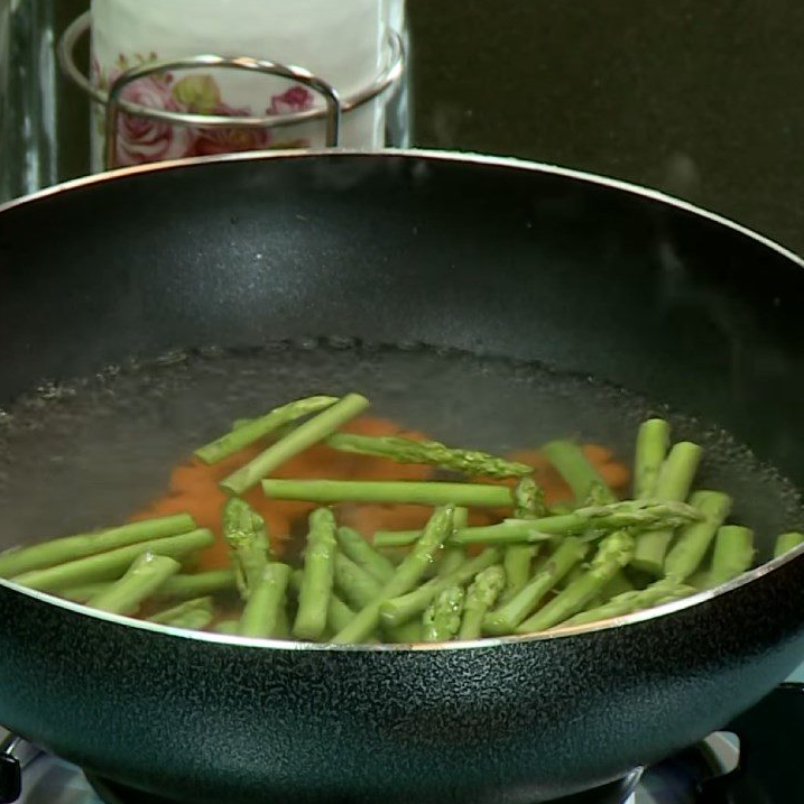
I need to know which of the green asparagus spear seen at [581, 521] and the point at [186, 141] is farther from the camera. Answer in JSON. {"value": "point at [186, 141]"}
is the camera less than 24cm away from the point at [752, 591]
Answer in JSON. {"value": false}
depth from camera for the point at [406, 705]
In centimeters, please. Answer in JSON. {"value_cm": 54.6}
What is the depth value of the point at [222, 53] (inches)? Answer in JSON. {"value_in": 31.3}
